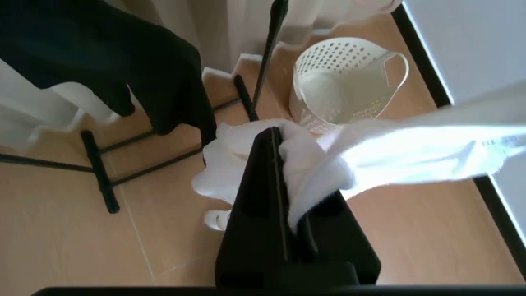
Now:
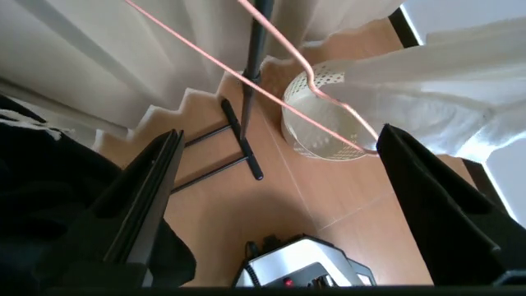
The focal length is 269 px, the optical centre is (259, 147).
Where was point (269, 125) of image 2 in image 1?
[277, 102]
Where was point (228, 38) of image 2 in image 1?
[247, 12]
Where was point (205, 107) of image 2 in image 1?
[220, 82]
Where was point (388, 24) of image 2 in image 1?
[390, 19]
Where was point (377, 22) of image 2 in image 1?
[381, 17]
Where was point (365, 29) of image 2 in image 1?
[369, 22]
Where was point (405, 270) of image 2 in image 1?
[402, 244]
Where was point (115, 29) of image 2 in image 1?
out of view
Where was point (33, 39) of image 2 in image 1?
out of view
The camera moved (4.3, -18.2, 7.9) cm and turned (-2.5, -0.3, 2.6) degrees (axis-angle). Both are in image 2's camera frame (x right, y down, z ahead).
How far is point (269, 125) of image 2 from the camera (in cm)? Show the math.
Same point in image 1: (277, 102)
Lens distortion: small
With the camera's turn undone = (277, 102) rotated by (2.5, 0.3, -2.6) degrees = (276, 89)
Parallax in y = 89 − 125 = -36 px
Pixels from centre = 89 − 147 = -58 px
Depth = (focal length × move down − pixels from centre × move ahead) / parallax = (269 × (-18.2) − (-58) × 7.9) / (-36) = (-4895.8 − (-458.2)) / (-36) = -4437.6 / (-36) = 123.3 cm
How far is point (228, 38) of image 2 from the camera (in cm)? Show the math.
Same point in image 1: (247, 12)
Lens distortion: small
With the camera's turn undone = (247, 12) rotated by (2.5, 0.3, -2.6) degrees = (242, -2)
Parallax in y = -2 − 38 = -40 px
Pixels from centre = -2 − 147 = -149 px
Depth = (focal length × move down − pixels from centre × move ahead) / parallax = (269 × (-18.2) − (-149) × 7.9) / (-40) = (-4895.8 − (-1177.1)) / (-40) = -3718.7 / (-40) = 93.0 cm
